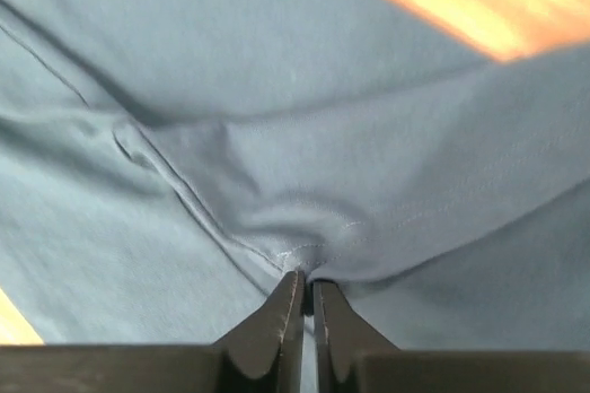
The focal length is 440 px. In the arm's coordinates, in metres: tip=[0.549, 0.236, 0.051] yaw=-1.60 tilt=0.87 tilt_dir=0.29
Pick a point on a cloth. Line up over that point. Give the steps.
Cloth: at (182, 132)
Where the gripper would land: (331, 270)
Offset right in the picture ≈ -0.065 m
Offset up in the picture ≈ 0.056 m
Picture right, in the arm's axes = (cos(yaw), sin(yaw)) = (cos(-1.60), sin(-1.60)) = (-0.029, -1.000)
Picture up, in the arm's axes = (-sin(yaw), cos(yaw)) = (1.000, -0.029)
Move = offset right * picture right + offset up * picture up = -0.065 * (-0.029, -1.000) + 0.056 * (1.000, -0.029) = (0.058, 0.063) m
New position = tip + move = (0.549, 0.236) + (0.058, 0.063) = (0.607, 0.299) m
Distance to move = sqrt(0.058^2 + 0.063^2) = 0.086 m
Lined up before moving (within 0.02 m)? 0.086 >= 0.02, so no
